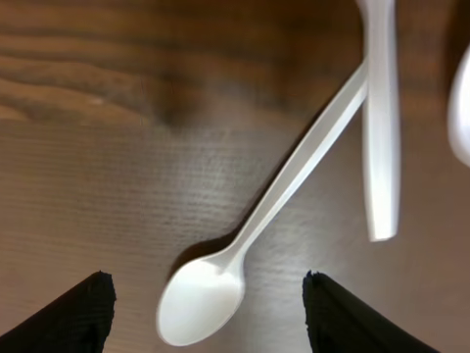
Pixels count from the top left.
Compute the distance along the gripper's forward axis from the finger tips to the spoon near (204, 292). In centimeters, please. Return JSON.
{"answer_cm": 4.8}
